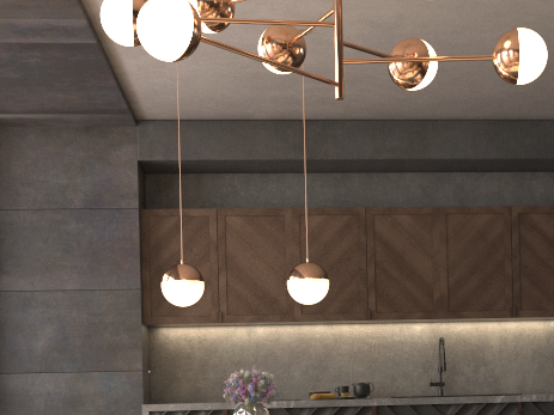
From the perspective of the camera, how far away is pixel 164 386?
827cm

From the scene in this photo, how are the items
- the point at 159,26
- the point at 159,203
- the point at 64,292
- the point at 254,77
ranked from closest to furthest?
the point at 159,26 → the point at 254,77 → the point at 64,292 → the point at 159,203

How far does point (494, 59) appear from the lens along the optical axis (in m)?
3.80

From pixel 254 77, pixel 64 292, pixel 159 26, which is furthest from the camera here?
pixel 64 292

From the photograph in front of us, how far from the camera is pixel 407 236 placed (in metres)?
8.16

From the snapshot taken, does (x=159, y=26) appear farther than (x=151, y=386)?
No

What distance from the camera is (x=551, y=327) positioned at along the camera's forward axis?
840cm

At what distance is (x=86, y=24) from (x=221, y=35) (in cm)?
77

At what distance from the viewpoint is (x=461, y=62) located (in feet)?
22.3

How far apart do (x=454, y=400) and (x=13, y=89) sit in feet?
12.2

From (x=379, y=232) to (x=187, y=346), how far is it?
69.0 inches

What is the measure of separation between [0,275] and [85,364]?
0.88 metres

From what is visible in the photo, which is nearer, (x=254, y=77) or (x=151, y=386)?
(x=254, y=77)

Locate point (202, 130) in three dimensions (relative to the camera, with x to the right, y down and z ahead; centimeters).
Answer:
(-54, -55, 812)

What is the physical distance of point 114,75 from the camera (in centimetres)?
696

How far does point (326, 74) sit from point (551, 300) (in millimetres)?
2592

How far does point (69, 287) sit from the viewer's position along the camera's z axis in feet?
25.9

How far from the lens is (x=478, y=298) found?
8.08m

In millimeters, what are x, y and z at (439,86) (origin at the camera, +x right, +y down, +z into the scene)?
(1102, -805, 7315)

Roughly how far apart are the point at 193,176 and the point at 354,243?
1.41 m

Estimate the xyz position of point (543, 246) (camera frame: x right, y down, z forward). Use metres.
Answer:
(2.07, 0.29, 8.16)

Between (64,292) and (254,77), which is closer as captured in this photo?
(254,77)

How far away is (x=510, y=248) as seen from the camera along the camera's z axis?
8.14m
